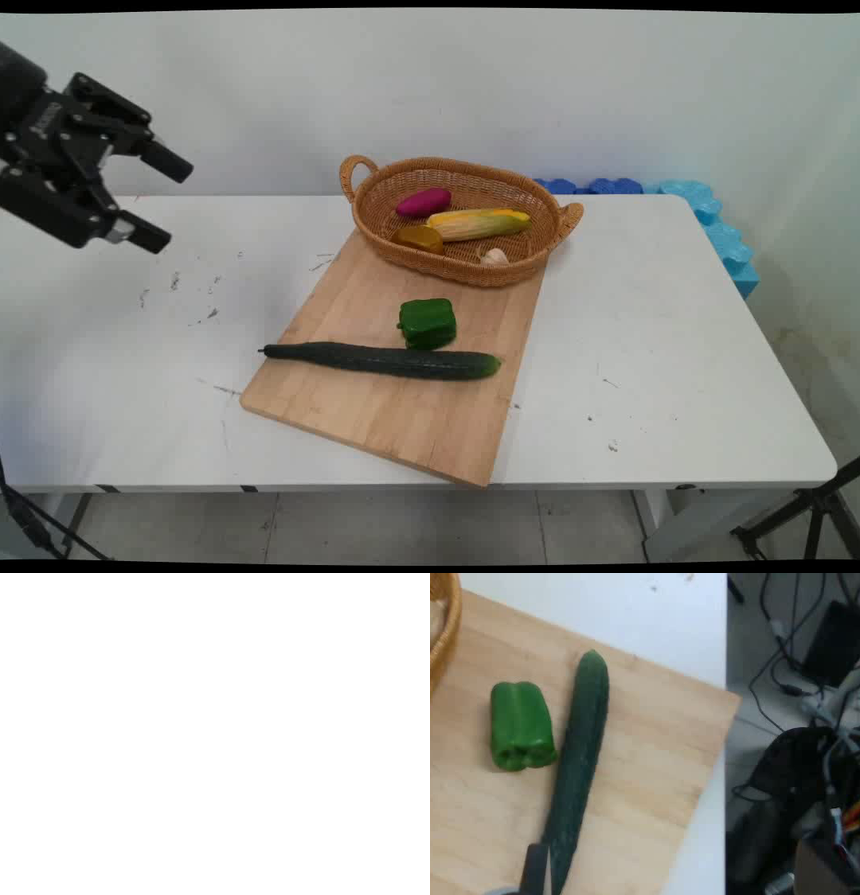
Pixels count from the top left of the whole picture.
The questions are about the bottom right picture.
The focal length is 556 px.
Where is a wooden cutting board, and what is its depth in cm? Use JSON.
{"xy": [654, 758], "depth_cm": 58.8}
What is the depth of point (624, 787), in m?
0.58
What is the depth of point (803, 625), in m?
1.67
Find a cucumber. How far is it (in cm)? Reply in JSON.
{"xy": [576, 780], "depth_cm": 54.1}
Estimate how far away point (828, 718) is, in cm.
142.6
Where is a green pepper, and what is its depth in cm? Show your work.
Location: (522, 724)
Endpoints: (512, 683), (526, 767)
Size in pixels = √((526 − 512)² + (767 − 683)²) = 85 px
Real size ≈ 8.5 cm
Depth = focal length × real size / size in pixels = 556 × 8.5 / 85 = 55.6 cm
